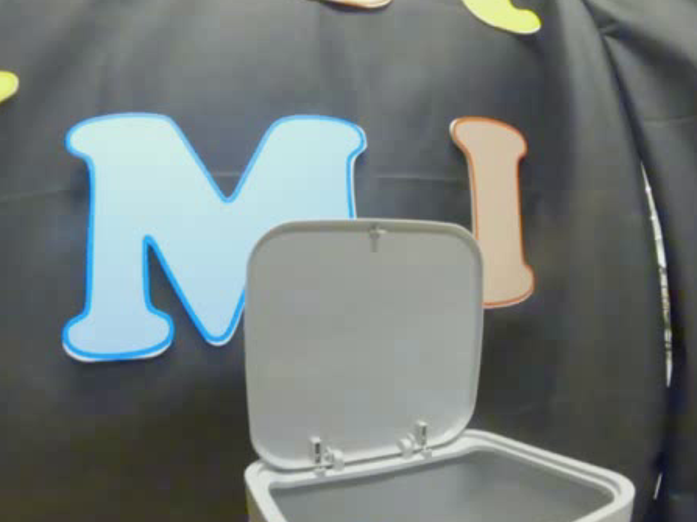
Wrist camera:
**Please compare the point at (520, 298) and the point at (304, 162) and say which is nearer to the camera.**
The point at (304, 162).

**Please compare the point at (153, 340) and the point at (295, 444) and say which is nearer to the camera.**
The point at (295, 444).

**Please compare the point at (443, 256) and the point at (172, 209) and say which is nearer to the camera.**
The point at (443, 256).

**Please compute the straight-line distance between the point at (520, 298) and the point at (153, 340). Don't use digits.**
Fifty-six centimetres.

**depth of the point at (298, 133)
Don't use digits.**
Sixty-seven centimetres.

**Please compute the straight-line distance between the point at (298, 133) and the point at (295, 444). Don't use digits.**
Forty-seven centimetres.

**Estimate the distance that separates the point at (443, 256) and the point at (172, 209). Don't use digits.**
Thirty-four centimetres.

